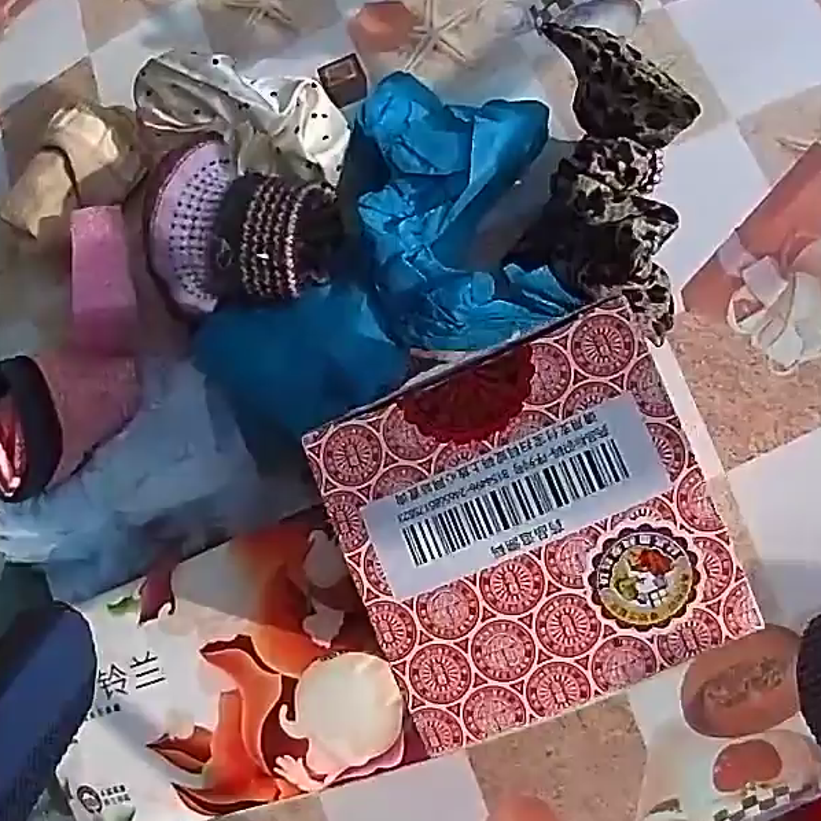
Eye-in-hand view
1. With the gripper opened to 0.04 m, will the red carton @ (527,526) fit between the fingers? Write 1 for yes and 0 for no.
0
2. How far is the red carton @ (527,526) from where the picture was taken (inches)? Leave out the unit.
6.7
